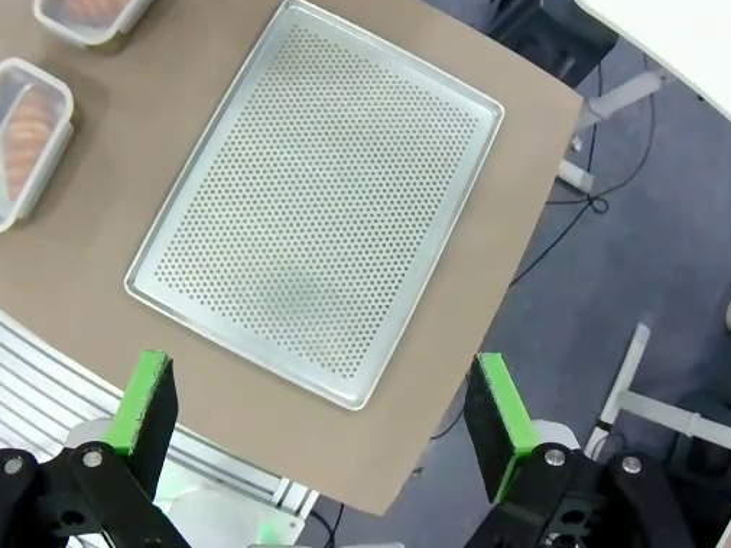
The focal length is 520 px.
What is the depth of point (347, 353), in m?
0.58
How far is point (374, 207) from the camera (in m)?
0.60
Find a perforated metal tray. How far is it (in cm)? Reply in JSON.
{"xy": [299, 233], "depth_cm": 59.3}
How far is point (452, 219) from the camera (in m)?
0.60
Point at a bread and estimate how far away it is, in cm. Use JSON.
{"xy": [97, 2], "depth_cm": 60.2}
